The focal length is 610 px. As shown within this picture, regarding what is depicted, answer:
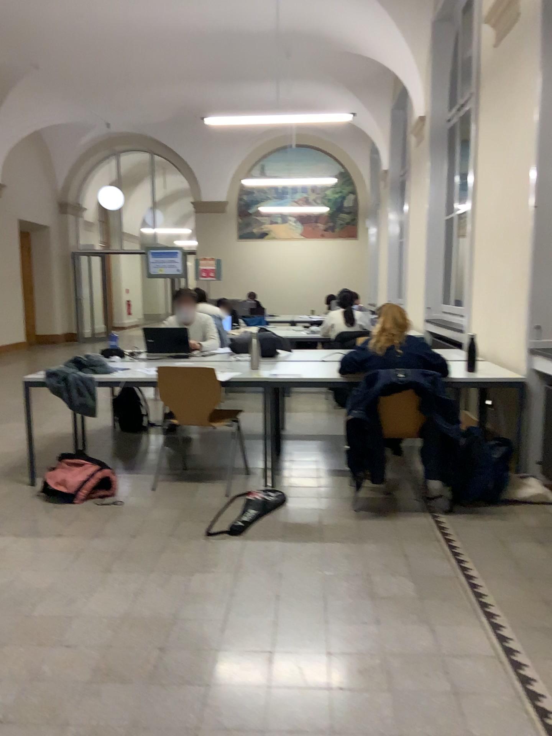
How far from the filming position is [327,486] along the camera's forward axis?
3.92 meters

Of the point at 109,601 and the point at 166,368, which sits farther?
the point at 166,368

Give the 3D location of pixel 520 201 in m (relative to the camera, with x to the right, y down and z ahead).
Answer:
(1.50, -0.97, 3.74)

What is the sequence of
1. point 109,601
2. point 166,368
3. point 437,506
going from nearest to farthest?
point 109,601 < point 437,506 < point 166,368

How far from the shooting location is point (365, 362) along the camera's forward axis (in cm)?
363

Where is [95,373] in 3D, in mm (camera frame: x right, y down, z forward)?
(-1182, 91, 4008)

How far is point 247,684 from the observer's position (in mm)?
1978

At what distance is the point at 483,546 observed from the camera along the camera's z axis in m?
3.02

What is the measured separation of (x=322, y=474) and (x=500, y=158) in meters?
2.54

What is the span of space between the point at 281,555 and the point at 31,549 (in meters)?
1.23

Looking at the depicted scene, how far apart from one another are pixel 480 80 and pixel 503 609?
395cm

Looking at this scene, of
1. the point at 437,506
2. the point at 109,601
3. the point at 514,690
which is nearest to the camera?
the point at 514,690

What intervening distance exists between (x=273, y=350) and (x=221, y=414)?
0.84 metres

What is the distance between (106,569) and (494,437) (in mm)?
2564

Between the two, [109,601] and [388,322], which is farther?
[388,322]

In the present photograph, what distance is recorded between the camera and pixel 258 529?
3.23m

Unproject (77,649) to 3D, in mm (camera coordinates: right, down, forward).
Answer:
(-700, 1029, 2166)

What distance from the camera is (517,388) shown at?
3.86 meters

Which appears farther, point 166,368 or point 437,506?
point 166,368

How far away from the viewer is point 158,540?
309 cm

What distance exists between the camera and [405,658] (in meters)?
2.12

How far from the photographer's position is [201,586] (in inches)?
103

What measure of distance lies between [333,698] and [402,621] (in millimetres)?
536
